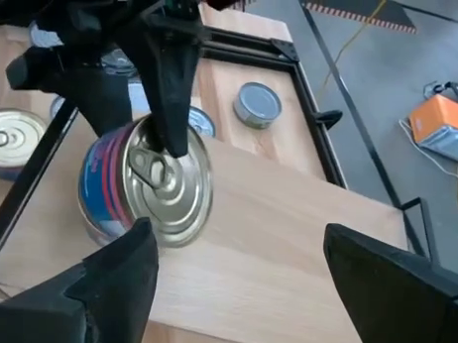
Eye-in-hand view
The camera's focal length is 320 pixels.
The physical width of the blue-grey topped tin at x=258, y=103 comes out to 8.3cm.
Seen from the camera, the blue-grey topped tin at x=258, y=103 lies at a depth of 58.3cm.
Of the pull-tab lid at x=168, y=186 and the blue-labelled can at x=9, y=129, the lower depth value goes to the pull-tab lid.
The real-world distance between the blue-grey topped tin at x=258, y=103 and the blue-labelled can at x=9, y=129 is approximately 38.9cm.
